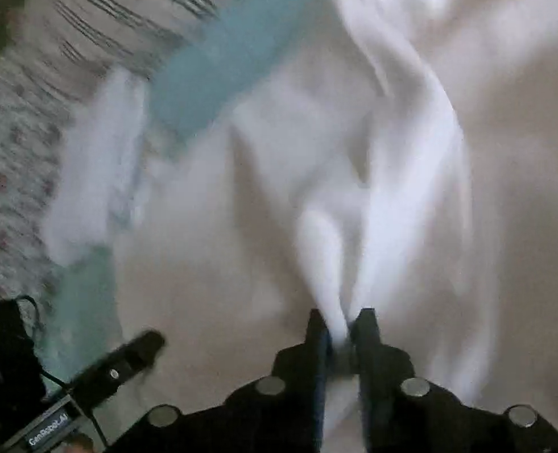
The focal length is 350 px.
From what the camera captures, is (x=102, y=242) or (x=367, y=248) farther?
(x=102, y=242)

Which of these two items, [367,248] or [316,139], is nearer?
[367,248]

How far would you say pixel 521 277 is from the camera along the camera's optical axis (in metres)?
0.090

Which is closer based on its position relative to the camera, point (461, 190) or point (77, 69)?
point (461, 190)

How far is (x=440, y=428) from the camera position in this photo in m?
0.060

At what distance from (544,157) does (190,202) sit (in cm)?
18.6

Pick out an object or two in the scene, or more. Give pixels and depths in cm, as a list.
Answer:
- small crumpled white cloth [98,162]: 53.4 cm
- teal sheet [241,43]: 35.1 cm

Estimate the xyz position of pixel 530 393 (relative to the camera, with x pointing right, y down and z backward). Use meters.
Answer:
(0.071, 0.050, -0.073)

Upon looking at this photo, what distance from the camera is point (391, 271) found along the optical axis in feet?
0.396

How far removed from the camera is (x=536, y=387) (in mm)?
73

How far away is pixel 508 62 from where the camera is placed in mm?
115

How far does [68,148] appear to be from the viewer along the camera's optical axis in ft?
2.261

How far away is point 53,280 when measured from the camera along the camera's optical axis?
25.73 inches

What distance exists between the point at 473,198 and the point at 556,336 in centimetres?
5.9

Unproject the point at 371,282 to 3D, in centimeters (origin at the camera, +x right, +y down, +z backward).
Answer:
(3.3, 2.0, -12.2)

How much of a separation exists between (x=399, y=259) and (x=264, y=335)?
0.062 meters

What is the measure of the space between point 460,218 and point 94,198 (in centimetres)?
55.7

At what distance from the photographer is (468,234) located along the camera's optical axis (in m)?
0.110
